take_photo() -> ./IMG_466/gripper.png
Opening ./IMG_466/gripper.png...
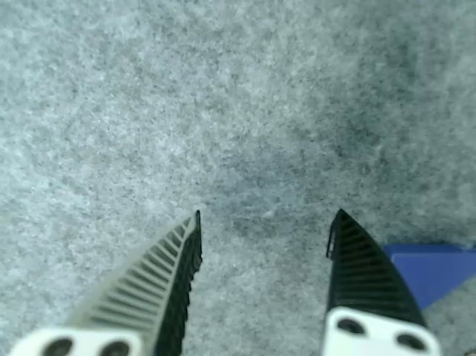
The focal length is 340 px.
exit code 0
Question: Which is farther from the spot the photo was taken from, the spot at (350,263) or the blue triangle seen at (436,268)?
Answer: blue triangle seen at (436,268)

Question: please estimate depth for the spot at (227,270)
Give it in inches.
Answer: 5.8

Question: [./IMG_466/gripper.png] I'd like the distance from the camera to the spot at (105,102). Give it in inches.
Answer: 4.7

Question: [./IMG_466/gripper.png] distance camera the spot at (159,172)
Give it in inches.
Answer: 5.1

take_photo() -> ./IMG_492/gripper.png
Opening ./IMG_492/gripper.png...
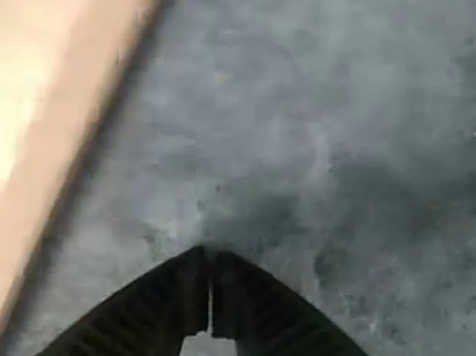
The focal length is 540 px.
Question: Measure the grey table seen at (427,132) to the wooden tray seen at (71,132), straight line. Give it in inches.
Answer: 2.8

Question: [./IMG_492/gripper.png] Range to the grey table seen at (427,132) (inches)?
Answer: 4.3

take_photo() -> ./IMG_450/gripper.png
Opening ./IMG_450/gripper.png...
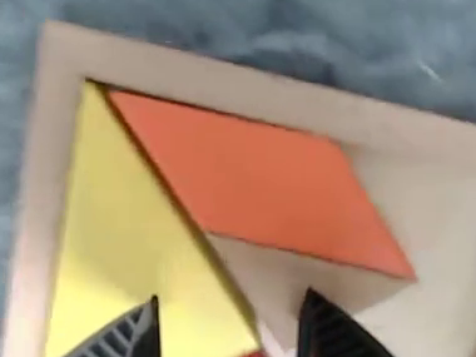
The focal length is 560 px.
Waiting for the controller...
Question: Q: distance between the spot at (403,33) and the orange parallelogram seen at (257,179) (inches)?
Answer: 1.7

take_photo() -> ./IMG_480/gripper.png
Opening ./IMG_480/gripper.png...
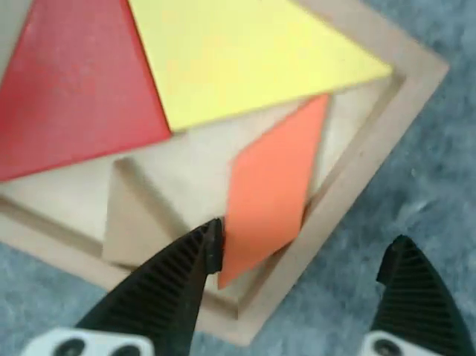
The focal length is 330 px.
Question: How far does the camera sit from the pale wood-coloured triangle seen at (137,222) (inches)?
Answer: 4.5

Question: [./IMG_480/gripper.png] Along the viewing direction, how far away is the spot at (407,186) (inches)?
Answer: 4.8

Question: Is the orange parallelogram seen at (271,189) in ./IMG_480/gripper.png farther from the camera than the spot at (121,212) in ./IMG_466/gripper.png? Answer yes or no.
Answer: no

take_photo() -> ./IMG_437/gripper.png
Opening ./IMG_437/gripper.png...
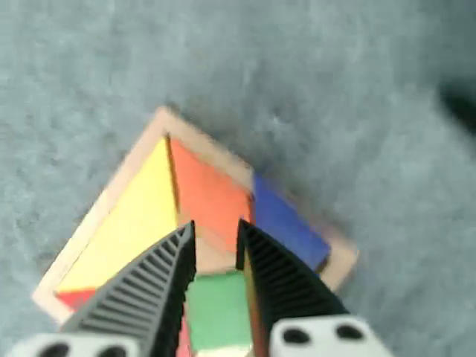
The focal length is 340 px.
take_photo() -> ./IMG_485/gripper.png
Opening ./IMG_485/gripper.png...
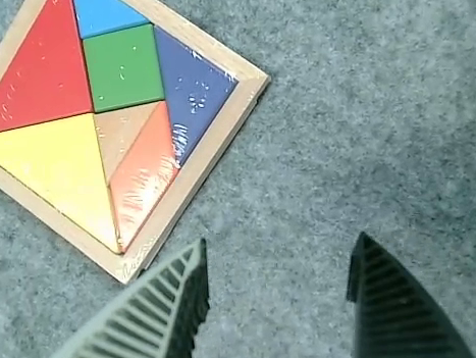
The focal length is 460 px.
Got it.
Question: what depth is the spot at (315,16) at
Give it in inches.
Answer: 8.2

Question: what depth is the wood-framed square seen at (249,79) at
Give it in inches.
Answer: 8.1

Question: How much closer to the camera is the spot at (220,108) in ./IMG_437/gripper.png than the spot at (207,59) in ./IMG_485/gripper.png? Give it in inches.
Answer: 1.5

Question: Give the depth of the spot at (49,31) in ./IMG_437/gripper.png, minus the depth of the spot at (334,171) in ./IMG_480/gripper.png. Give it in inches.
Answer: 2.7

